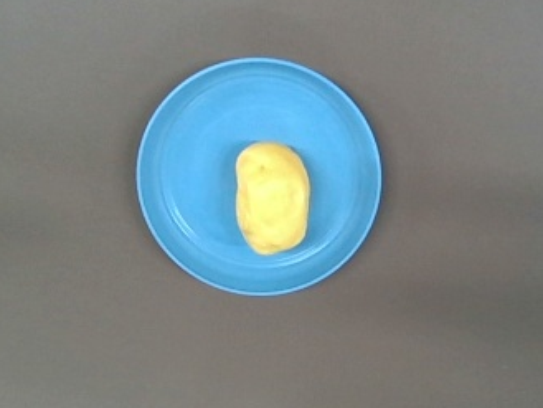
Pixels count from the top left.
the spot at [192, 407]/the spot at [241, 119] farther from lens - the spot at [192, 407]
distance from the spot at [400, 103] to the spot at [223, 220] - 0.178 m
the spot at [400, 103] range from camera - 0.522 m
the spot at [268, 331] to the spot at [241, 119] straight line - 0.194 m
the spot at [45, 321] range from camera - 0.592 m
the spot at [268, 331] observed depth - 0.582 m
